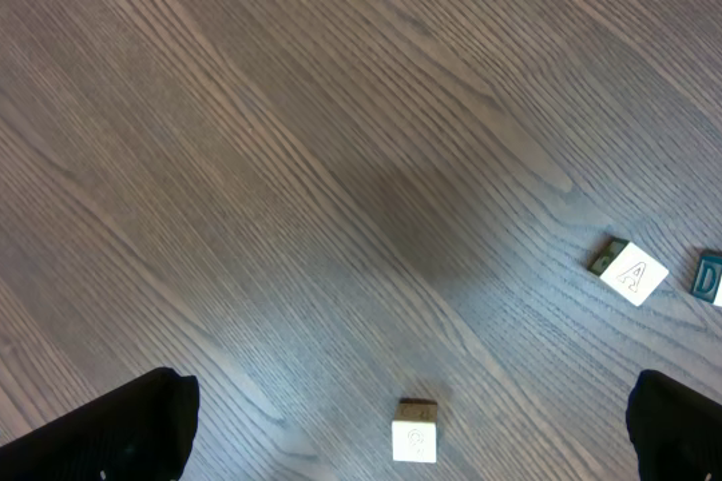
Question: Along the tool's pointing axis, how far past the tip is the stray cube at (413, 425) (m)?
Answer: About 0.143 m, forward only.

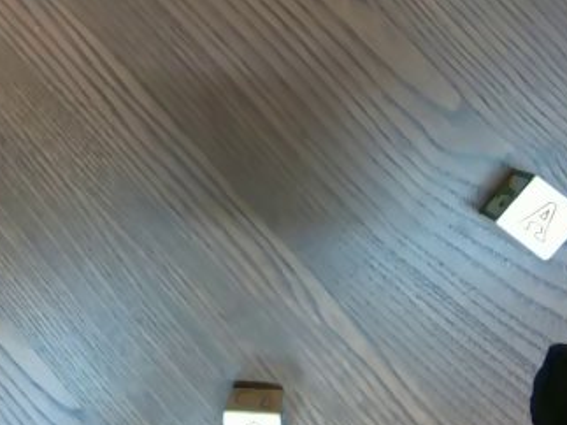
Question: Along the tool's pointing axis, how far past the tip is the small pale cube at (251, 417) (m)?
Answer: About 0.144 m, forward only.

